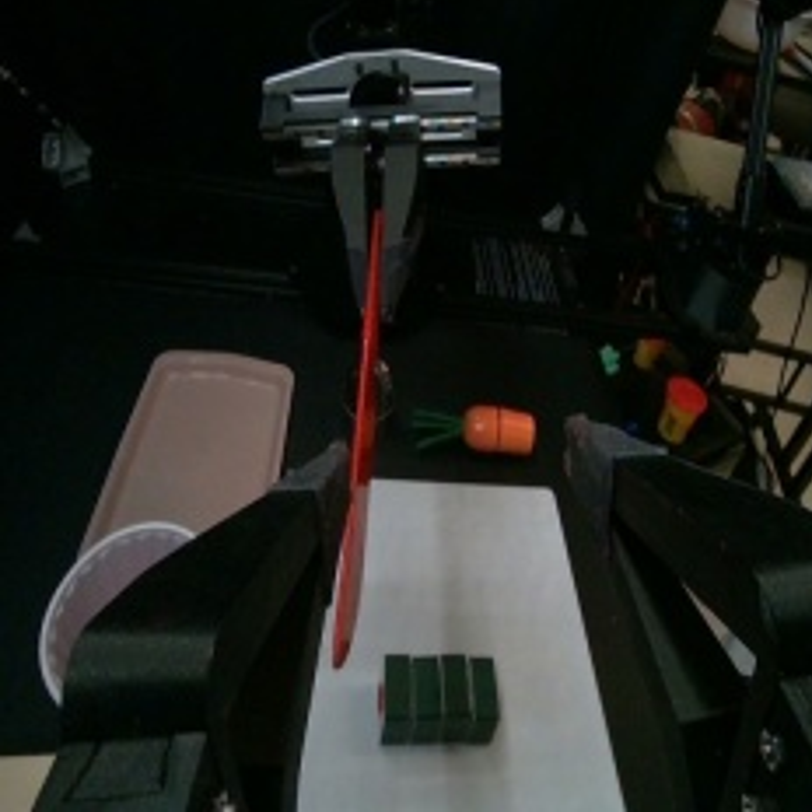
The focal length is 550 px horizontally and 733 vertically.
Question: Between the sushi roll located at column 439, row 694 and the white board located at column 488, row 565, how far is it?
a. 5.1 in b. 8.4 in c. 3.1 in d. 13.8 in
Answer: a

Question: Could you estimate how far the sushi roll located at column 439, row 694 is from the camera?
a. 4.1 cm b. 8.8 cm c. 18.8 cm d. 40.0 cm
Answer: d

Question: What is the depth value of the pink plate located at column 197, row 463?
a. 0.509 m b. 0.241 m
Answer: a

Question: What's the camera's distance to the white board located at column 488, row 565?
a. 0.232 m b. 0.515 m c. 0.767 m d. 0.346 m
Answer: b

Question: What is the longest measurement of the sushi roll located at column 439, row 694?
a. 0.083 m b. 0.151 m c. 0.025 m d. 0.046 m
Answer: a

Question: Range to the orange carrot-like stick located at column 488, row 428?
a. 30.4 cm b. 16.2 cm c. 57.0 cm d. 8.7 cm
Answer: c

